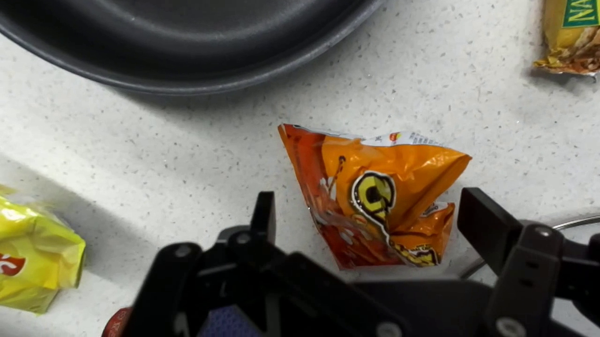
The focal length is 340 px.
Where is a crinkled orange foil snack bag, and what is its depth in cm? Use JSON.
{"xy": [373, 180], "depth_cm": 18.7}
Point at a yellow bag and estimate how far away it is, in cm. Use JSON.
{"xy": [42, 247], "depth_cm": 21.2}
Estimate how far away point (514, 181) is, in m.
0.24
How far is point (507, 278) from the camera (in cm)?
8.9
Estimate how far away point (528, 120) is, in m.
0.23
